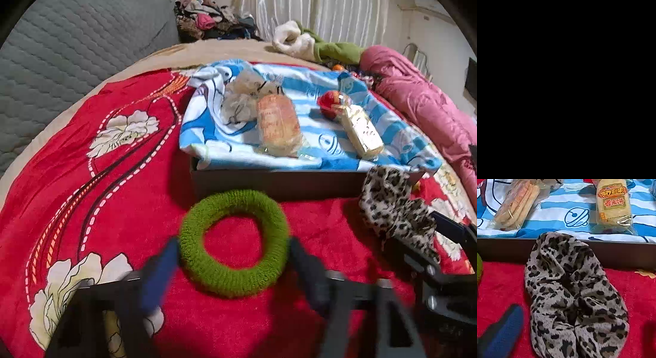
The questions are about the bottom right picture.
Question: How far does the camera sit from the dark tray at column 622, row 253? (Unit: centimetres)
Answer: 15.1 cm

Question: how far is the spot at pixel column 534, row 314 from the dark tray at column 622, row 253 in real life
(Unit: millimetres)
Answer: 95 mm

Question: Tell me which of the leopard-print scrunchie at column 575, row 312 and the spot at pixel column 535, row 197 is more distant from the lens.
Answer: The spot at pixel column 535, row 197

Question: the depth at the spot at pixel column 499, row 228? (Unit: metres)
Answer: 0.192 m

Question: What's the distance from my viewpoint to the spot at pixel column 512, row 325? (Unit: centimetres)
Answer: 10.4 cm

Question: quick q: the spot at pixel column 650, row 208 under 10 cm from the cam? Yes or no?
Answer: No

